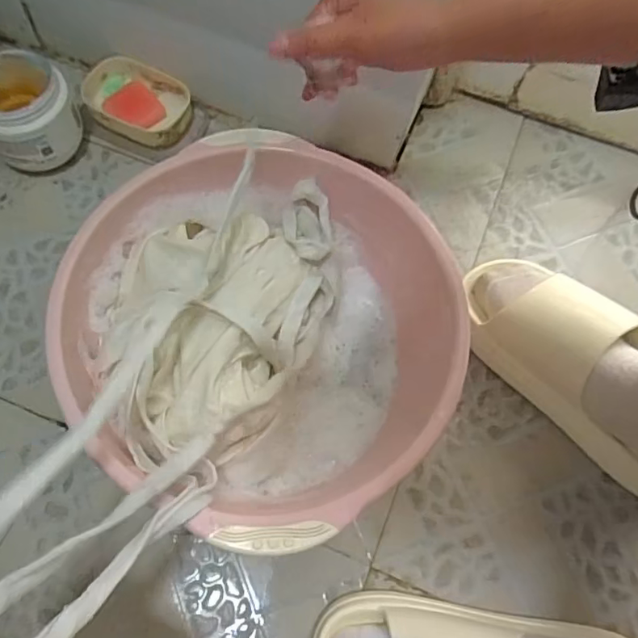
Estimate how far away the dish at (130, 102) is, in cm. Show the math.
Endpoints: (85, 77), (188, 128)
Actual size ≈ 13.4 cm
Size in pixels = √((188 - 85)² + (128 - 77)²) = 115 px
Focal length ≈ 510 px
Depth = focal length × actual size / size in pixels = 510 × 13.4 / 115 = 59.4 cm
